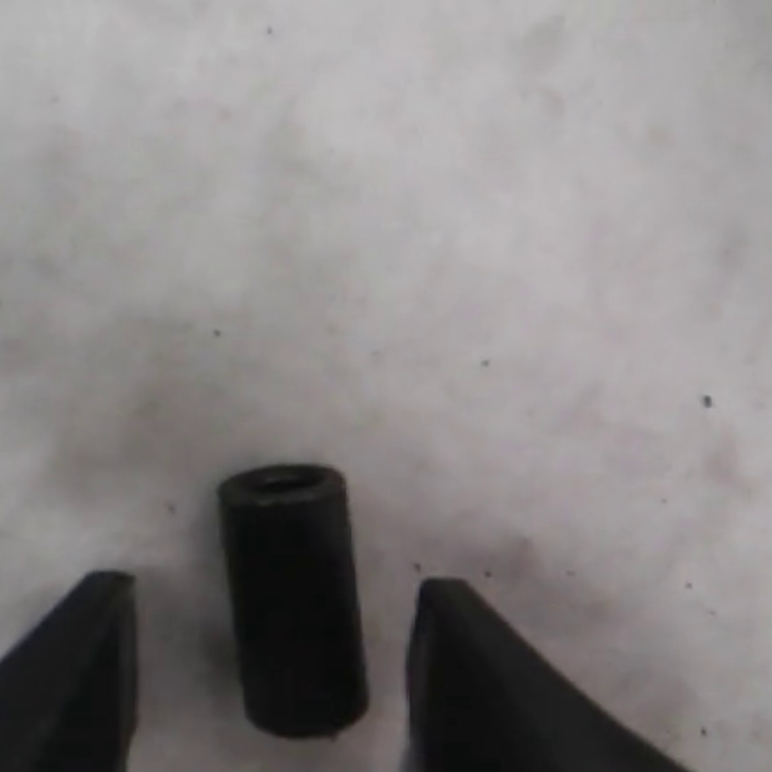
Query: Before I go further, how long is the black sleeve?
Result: approx. 1.4 in
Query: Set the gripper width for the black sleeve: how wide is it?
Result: approx. 0.6 in
